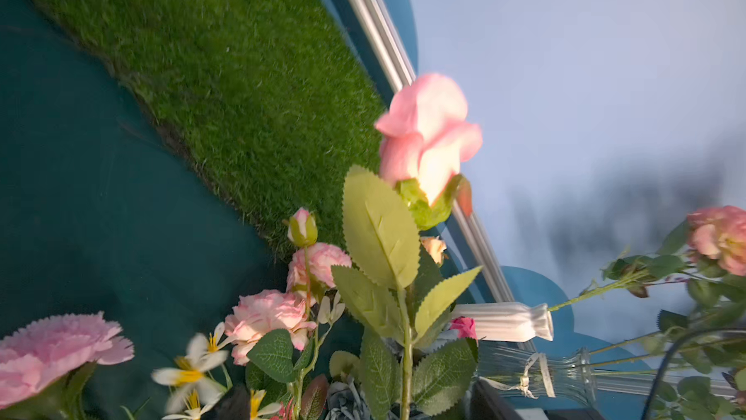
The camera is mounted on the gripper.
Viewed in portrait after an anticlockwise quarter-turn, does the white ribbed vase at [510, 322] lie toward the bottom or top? top
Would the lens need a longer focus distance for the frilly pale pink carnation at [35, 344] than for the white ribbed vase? no
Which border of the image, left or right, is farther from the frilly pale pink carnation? right
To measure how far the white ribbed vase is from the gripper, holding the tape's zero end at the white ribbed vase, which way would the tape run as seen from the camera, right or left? left
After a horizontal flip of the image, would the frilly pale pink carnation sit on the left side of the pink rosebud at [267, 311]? no
